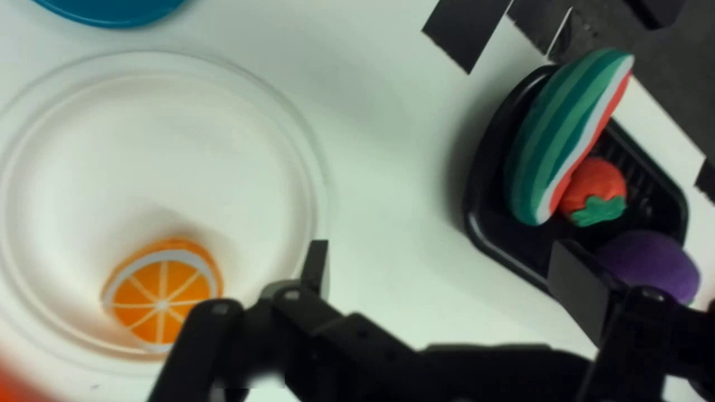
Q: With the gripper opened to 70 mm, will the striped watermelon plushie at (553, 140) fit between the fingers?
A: yes
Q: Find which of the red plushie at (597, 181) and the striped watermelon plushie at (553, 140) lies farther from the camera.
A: the red plushie
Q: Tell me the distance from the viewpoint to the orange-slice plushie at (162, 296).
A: approx. 195 mm
